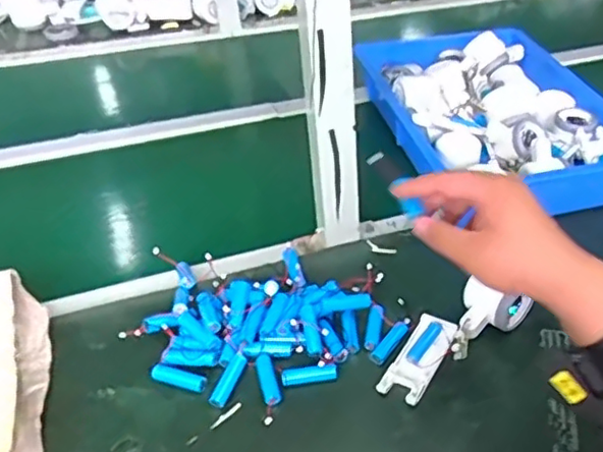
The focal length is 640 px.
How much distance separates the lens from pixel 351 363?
60.7 cm

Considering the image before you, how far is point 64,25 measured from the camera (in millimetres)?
1296

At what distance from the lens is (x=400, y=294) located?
66.5 cm

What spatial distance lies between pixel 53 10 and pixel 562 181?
3.397 ft

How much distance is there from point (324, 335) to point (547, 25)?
3.775 feet

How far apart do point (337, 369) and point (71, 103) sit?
2.926 feet

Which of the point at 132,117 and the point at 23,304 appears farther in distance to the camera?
the point at 132,117

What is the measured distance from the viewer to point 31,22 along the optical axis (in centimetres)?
131.1

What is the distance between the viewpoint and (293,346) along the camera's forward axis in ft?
2.01

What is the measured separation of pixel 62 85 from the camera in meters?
1.27

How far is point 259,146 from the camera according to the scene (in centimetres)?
129.0

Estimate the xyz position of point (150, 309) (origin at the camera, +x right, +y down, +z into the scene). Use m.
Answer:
(-0.148, 0.086, 0.679)

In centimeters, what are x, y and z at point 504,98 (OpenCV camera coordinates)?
(27.9, -17.6, 84.6)

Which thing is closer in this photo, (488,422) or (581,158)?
(488,422)

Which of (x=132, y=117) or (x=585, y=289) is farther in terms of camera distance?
(x=132, y=117)

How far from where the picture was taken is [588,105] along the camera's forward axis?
82.0 centimetres

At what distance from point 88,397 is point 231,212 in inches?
33.78

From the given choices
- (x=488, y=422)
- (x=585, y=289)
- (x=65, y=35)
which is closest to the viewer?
(x=585, y=289)

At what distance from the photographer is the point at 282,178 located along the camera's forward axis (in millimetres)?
1300

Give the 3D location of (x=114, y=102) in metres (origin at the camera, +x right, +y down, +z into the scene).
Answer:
(-0.340, -0.230, 1.298)

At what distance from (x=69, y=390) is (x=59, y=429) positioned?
41 millimetres

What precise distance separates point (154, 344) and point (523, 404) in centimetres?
35.6

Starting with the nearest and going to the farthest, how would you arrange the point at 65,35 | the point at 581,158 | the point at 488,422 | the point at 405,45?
the point at 488,422 → the point at 581,158 → the point at 405,45 → the point at 65,35
